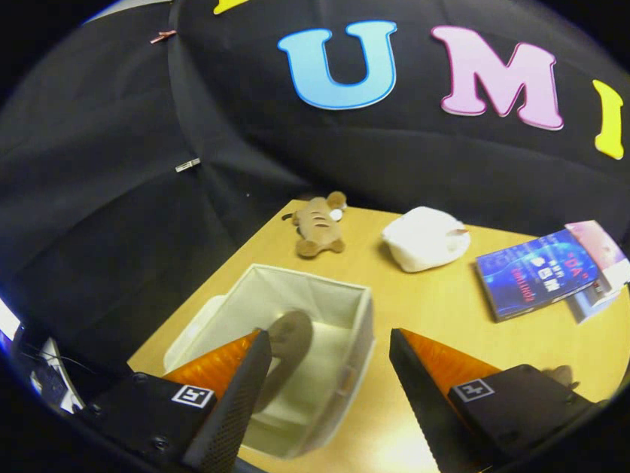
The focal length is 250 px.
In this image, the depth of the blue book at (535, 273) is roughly 13 inches.
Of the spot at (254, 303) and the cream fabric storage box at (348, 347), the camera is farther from the spot at (254, 303).
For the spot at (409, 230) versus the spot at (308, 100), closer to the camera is the spot at (409, 230).
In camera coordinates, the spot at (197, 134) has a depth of 34 inches.
